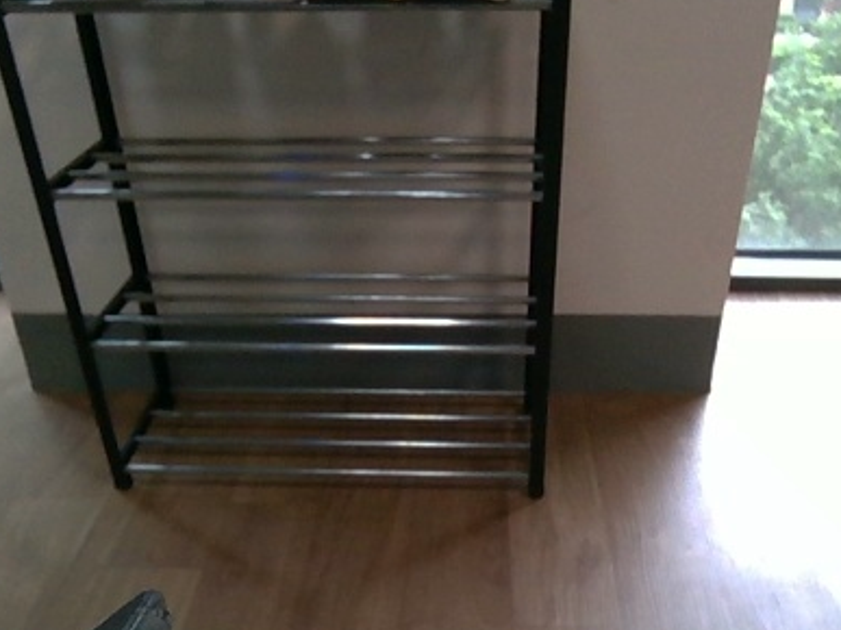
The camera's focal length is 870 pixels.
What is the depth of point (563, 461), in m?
1.012
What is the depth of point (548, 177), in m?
0.803
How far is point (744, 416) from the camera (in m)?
1.090
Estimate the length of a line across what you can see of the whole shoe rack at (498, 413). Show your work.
Real size ≈ 49.1 cm
Edge pixels: (35, 197), (559, 197)
Apparent size = 559 - 35 = 524 px
